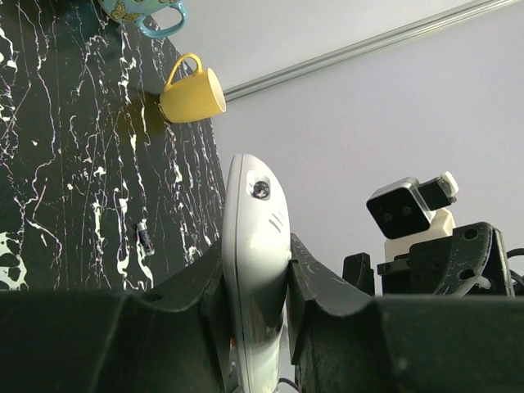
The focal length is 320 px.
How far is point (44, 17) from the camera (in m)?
0.342
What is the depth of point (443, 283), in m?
0.180
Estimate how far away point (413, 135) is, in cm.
79.6
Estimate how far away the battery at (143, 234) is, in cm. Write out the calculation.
Real size ≈ 4.4 cm
Opposite edges: (139, 222), (150, 255)
Size in the image = √((150 - 139)² + (255 - 222)²) = 35 px
Distance = focal length · real size / size in the image = 320 · 4.4 / 35 = 40.2 cm
